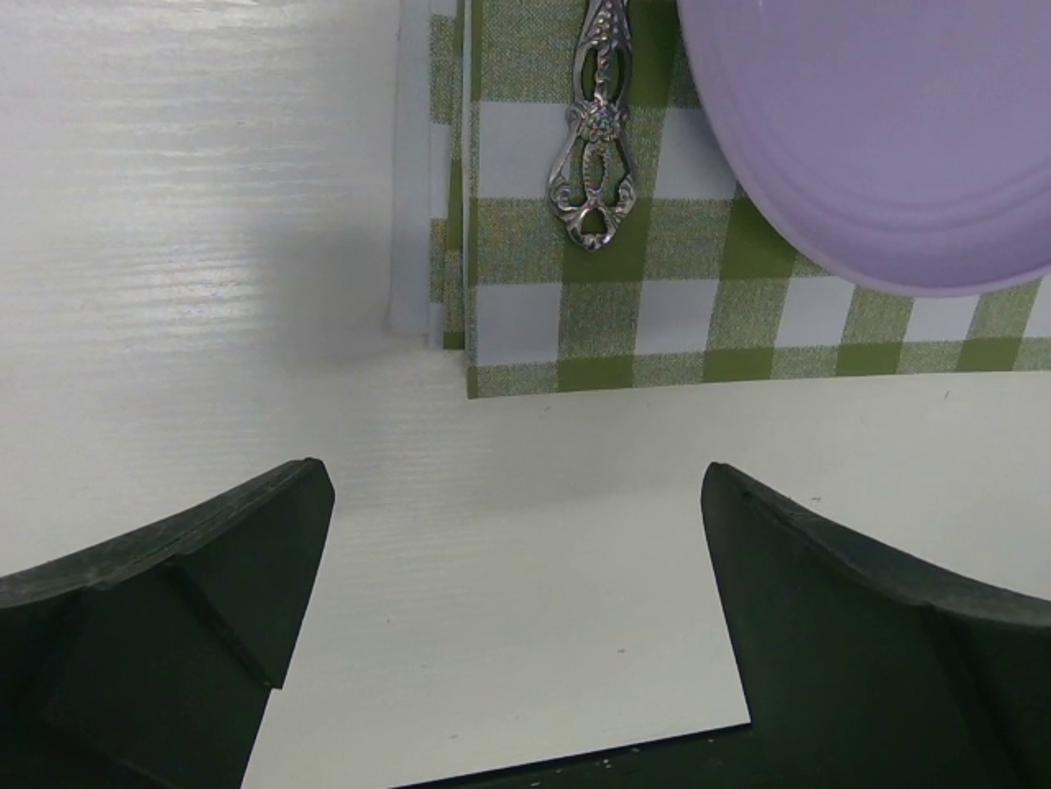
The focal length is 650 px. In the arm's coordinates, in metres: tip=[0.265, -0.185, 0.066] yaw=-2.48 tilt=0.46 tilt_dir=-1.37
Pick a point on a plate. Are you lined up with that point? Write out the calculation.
Plate: pixel (881, 127)
Going straight down, the gripper lands at: (483, 376)
Offset right in the image ≈ 0.115 m
Offset up in the image ≈ 0.069 m
Image right, in the arm's axes = (cos(yaw), sin(yaw)) = (cos(-2.48), sin(-2.48)) = (-0.789, -0.614)
Image up, in the arm's axes = (-sin(yaw), cos(yaw)) = (0.614, -0.789)
Move = offset right × image right + offset up × image up = 0.115 × (-0.789, -0.614) + 0.069 × (0.614, -0.789) = (-0.048, -0.125) m
Target = tip + move = (0.265, -0.185) + (-0.048, -0.125) = (0.217, -0.310) m
Distance to move = √((-0.048)² + (-0.125)²) = 0.134 m
Lined up (within 0.02 m)? 0.134 ≥ 0.02, so no
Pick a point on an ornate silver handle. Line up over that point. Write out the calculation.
Ornate silver handle: pixel (596, 115)
Going straight down, the gripper lands at: (483, 376)
Offset right in the image ≈ 0.032 m
Offset up in the image ≈ 0.072 m
Image right, in the arm's axes = (cos(yaw), sin(yaw)) = (cos(-2.48), sin(-2.48)) = (-0.789, -0.614)
Image up, in the arm's axes = (-sin(yaw), cos(yaw)) = (0.614, -0.789)
Move = offset right × image right + offset up × image up = 0.032 × (-0.789, -0.614) + 0.072 × (0.614, -0.789) = (0.019, -0.076) m
Target = tip + move = (0.265, -0.185) + (0.019, -0.076) = (0.284, -0.261) m
Distance to move = √(0.019² + (-0.076)²) = 0.078 m
Lined up before moving (within 0.02 m)? 0.078 ≥ 0.02, so no
